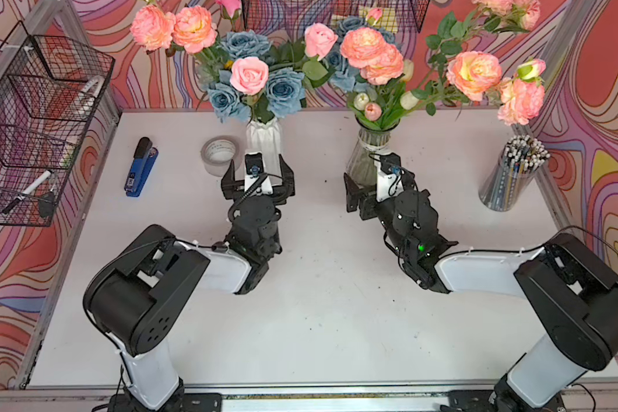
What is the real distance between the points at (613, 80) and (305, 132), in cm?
71.7
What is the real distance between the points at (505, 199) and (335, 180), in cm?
39.7
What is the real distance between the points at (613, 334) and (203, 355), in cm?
69.8
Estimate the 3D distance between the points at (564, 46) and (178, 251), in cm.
105.8
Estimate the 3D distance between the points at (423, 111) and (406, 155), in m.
0.355
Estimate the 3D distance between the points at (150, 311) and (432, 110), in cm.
57.0
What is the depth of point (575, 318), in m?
0.462
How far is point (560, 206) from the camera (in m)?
1.081
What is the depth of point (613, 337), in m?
0.457
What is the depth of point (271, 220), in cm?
69.2
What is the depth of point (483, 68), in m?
0.624
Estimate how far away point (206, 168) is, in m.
1.087
